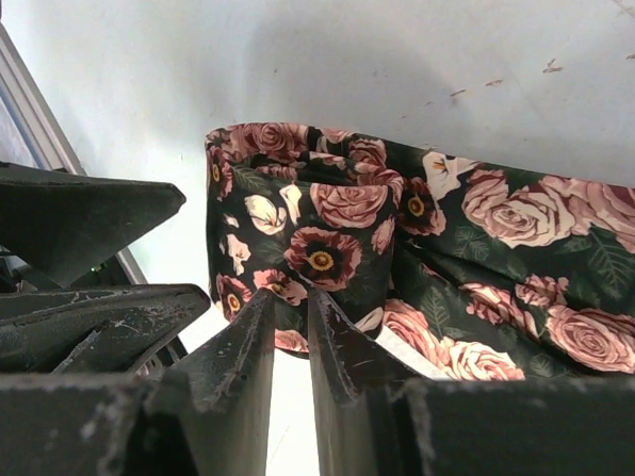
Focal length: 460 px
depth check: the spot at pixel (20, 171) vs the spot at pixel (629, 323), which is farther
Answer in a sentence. When the spot at pixel (20, 171) and the spot at pixel (629, 323) are compared by camera distance, the farther is the spot at pixel (20, 171).
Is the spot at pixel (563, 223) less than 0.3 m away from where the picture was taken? Yes
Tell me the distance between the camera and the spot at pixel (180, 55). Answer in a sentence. Relative to the camera, the spot at pixel (180, 55) sits at a depth of 0.228 m.
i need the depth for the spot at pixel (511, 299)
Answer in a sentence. Seen from the camera, the spot at pixel (511, 299) lies at a depth of 0.143 m.
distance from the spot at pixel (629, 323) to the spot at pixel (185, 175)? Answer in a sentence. Between the spot at pixel (629, 323) and the spot at pixel (185, 175), the distance is 0.215 m.
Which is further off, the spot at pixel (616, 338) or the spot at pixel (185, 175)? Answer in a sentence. Of the pair the spot at pixel (616, 338) and the spot at pixel (185, 175), the one farther out is the spot at pixel (185, 175).
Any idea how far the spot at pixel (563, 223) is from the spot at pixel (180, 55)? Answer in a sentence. The distance separating the spot at pixel (563, 223) and the spot at pixel (180, 55) is roughly 0.190 m.
